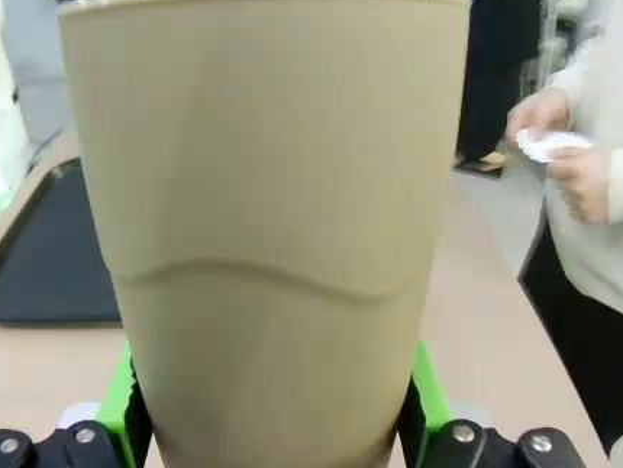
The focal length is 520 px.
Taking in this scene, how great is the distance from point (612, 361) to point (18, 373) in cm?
70.7

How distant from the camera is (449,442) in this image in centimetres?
9.9

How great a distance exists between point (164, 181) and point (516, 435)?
0.355 metres

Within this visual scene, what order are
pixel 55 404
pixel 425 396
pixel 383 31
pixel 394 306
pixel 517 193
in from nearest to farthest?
pixel 383 31
pixel 394 306
pixel 425 396
pixel 55 404
pixel 517 193

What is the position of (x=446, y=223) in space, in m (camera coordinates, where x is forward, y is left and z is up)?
(0.568, -0.150, 0.010)

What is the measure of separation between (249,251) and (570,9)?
354.0 centimetres

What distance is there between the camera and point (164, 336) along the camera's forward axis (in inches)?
3.69

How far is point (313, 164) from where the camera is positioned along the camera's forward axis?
0.073 m

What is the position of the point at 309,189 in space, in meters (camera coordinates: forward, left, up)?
(0.075, 0.000, 0.006)

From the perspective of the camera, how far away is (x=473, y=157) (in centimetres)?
259.2

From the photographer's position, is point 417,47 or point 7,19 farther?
point 7,19

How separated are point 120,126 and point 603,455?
1.286 feet

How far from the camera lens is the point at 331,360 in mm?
94

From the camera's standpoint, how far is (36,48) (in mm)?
3819

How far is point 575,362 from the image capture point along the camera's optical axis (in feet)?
2.251

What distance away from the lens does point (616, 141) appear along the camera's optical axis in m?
0.537

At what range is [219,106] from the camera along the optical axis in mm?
68

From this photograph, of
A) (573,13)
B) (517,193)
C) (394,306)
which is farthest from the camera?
(573,13)

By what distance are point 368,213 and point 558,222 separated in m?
0.666

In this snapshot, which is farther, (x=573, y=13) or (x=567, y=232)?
(x=573, y=13)

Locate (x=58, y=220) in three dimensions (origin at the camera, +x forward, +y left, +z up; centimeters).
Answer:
(57.7, 30.1, 1.4)

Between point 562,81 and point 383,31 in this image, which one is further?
point 562,81

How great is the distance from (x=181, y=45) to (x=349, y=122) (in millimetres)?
25
